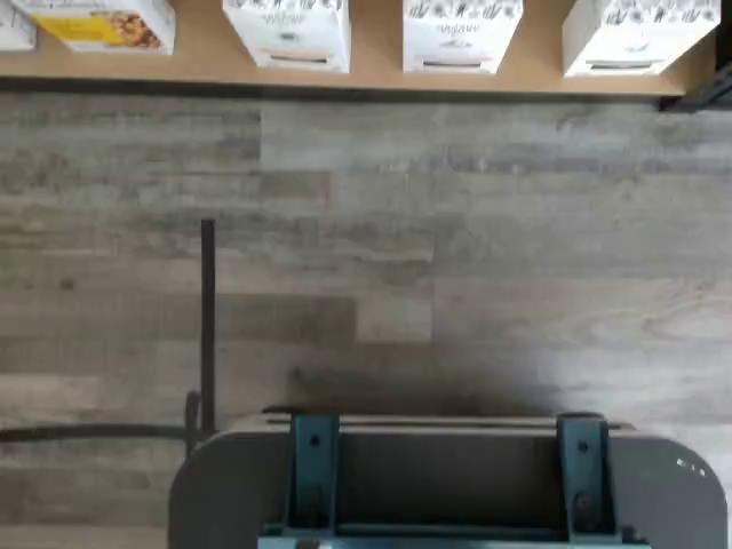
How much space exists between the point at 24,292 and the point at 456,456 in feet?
2.238

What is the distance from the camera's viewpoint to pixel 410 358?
3.124 feet

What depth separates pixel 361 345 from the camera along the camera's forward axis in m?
0.956

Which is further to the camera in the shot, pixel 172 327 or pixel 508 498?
pixel 172 327

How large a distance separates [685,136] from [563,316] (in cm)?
29.5

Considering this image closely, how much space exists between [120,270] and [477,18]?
587 mm

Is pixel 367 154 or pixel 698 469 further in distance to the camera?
pixel 367 154

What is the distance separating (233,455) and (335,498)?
0.333ft

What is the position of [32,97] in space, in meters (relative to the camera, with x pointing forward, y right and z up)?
(0.980, -0.484, 0.267)

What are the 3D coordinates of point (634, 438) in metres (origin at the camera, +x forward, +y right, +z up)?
(0.626, 0.233, -0.137)

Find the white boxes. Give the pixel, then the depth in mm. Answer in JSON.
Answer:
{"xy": [288, 34], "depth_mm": 776}

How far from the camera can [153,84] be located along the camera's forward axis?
960 millimetres

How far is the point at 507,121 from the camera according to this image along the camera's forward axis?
95.7 cm

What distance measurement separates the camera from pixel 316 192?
3.161ft

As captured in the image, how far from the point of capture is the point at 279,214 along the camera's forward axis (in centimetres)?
96.4

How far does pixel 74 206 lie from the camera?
3.201 feet

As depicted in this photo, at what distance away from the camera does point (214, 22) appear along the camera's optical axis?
89.8 centimetres
